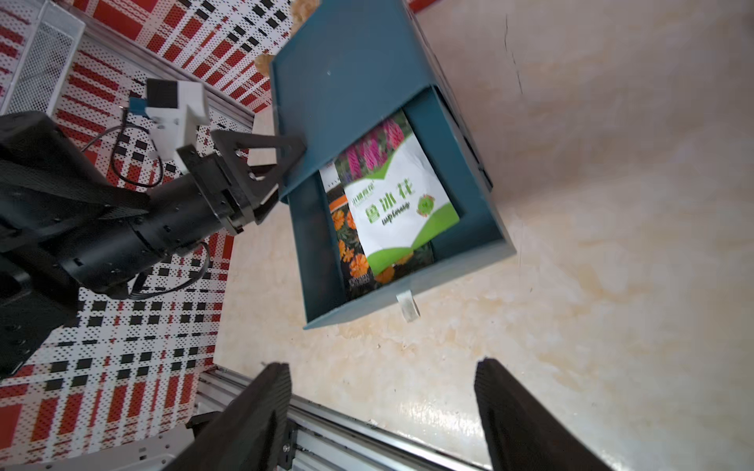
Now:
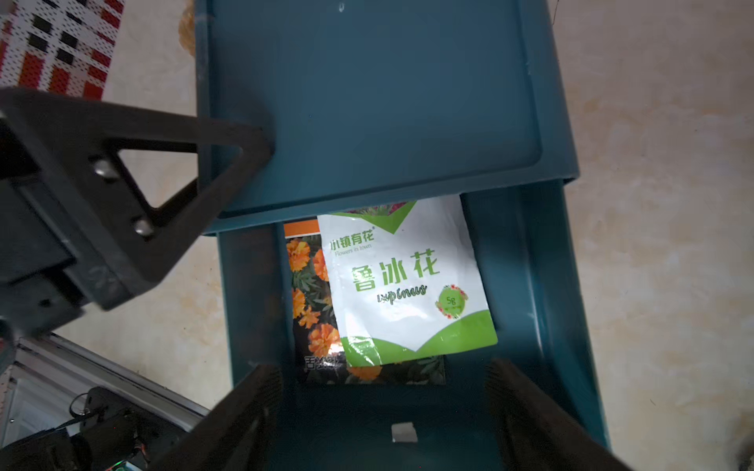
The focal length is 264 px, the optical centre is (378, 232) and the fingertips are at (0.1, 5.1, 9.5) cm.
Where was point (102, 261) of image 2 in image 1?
[239, 186]
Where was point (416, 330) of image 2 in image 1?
[408, 233]
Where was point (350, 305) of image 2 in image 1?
[368, 234]
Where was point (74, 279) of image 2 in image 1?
[230, 192]
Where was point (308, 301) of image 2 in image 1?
[346, 244]
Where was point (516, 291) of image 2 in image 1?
[471, 185]
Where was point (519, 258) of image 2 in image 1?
[463, 163]
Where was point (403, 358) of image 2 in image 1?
[405, 255]
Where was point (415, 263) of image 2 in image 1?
[399, 191]
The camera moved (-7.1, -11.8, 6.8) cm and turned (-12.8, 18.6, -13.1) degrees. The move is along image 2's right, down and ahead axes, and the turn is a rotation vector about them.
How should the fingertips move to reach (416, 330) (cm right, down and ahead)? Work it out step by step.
In image 1: (408, 233)
Lens distortion: small
Without the rotation = (408, 233) rotated by (12.8, -18.6, 13.1) degrees = (327, 170)
Parallax in y = 170 − 330 = -160 px
Pixels from centre = 170 − 232 = -62 px
Depth = (focal length × move down − pixels from centre × move ahead) ÷ parallax = (264 × (-11.8) − (-62) × 6.8) ÷ (-160) = (-3115.2 − (-421.6)) ÷ (-160) = -2693.6 ÷ (-160) = 16.8 cm
Right of the camera ≈ 2.4 cm
Down from the camera ≈ 5.9 cm
Offset = (right, down, depth) − fingertips = (2.4, 5.9, 16.8) − (0.1, 5.1, 9.5) = (2.3, 0.8, 7.3) cm
Between the fingers? no
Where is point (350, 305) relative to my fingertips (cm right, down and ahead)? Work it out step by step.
In image 1: (368, 234)
Lens distortion: small
Without the rotation = (368, 234) rotated by (12.8, -18.6, 13.1) degrees = (284, 159)
Parallax in y = 159 − 305 = -146 px
Pixels from centre = 159 − 232 = -73 px
Depth = (focal length × move down − pixels from centre × move ahead) ÷ parallax = (264 × (-11.8) − (-73) × 6.8) ÷ (-146) = (-3115.2 − (-496.4)) ÷ (-146) = -2618.8 ÷ (-146) = 17.9 cm
Right of the camera ≈ -1.9 cm
Down from the camera ≈ 4.7 cm
Offset = (right, down, depth) − fingertips = (-1.9, 4.7, 17.9) − (0.1, 5.1, 9.5) = (-2.0, -0.4, 8.4) cm
Between the fingers? no
